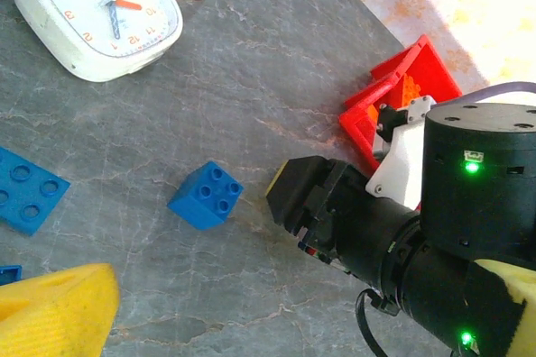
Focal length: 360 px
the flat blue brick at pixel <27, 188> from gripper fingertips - 175 mm
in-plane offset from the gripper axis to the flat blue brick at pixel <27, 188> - 144 mm left / 32 mm down
